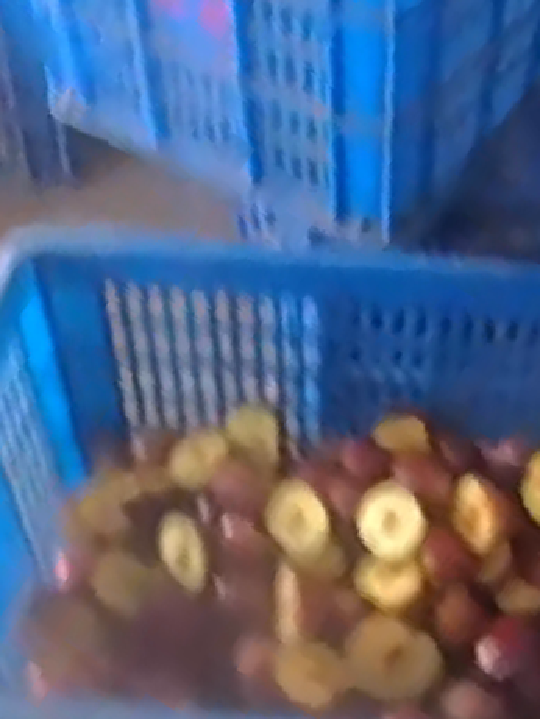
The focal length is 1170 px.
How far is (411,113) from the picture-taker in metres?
0.791

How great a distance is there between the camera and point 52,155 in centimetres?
128.5

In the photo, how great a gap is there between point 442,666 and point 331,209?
1.088ft

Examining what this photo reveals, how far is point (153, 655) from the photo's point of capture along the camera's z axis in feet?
2.906

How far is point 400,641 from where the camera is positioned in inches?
32.13

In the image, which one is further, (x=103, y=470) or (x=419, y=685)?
(x=103, y=470)

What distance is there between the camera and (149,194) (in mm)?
1272

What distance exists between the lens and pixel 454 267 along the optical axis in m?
0.805

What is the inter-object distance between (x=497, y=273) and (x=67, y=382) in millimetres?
354

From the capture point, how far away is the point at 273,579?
87.2 cm

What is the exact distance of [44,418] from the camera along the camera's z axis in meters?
0.922

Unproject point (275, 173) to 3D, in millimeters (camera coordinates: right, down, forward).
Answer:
(4, -136, 858)

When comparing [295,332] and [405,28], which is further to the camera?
[295,332]

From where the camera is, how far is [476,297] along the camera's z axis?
82.3cm

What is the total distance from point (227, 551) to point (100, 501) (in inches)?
4.89

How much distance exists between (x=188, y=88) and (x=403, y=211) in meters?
0.182

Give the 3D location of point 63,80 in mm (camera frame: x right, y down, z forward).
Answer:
(-169, -230, 974)

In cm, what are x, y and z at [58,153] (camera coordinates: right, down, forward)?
(-22.6, -22.2, 127.8)

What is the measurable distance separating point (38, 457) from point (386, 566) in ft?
0.893

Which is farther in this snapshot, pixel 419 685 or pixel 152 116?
pixel 152 116

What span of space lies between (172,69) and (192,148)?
0.217ft

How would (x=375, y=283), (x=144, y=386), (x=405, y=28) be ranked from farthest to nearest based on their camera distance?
(x=144, y=386) > (x=375, y=283) > (x=405, y=28)

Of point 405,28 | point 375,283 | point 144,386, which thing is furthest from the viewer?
point 144,386
